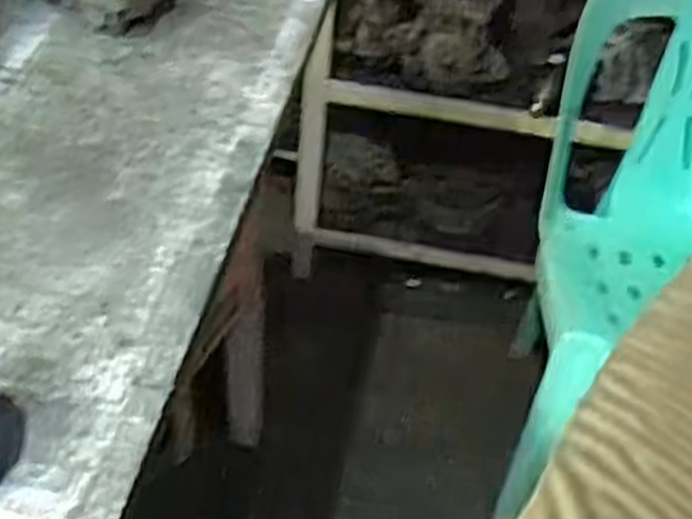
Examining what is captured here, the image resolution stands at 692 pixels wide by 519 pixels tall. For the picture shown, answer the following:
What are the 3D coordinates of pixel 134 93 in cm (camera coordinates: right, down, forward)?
(-19.3, -14.7, 89.2)

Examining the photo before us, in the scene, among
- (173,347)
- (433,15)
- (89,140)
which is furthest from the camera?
(433,15)

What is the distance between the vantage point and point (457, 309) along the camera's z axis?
2.085m

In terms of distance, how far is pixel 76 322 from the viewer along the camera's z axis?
0.688 meters

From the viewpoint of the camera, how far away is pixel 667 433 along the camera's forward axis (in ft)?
1.008

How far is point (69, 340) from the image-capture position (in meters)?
0.673

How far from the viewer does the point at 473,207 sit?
195.4 cm

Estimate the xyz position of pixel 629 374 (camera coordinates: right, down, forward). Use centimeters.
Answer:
(9.4, 3.9, 32.8)

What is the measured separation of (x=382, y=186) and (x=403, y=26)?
33.0 cm

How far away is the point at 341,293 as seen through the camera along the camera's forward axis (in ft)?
6.634

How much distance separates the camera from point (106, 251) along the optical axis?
740 millimetres

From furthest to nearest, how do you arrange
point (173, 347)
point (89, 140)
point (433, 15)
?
point (433, 15) → point (89, 140) → point (173, 347)

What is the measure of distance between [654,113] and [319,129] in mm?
595

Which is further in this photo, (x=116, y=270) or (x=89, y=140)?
(x=89, y=140)

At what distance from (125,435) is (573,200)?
144.1cm

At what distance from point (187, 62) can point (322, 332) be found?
1189 millimetres

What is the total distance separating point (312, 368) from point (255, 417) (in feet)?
1.786

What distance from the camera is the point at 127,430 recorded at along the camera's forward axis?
0.619 m

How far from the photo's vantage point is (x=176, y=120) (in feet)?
2.855

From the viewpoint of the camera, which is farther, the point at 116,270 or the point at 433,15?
the point at 433,15

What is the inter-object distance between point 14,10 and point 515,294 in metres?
1.332

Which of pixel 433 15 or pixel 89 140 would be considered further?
pixel 433 15

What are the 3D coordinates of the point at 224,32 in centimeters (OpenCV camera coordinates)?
(-12.1, -21.7, 97.3)
